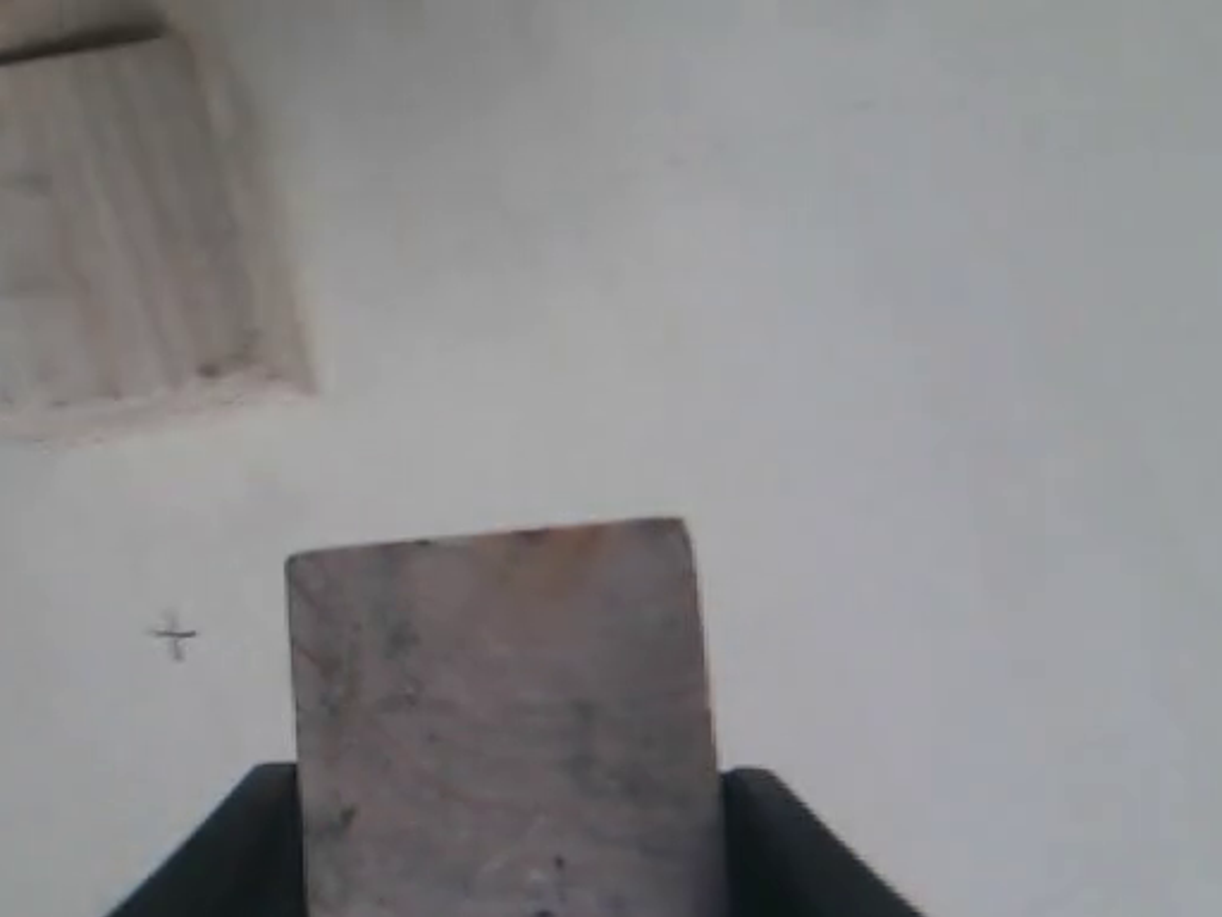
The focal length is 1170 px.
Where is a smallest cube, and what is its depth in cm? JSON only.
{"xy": [502, 741], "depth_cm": 9.8}
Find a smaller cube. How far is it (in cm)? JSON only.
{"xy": [79, 220], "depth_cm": 16.2}
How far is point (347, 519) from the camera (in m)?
0.220
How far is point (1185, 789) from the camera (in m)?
0.223
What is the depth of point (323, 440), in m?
0.220
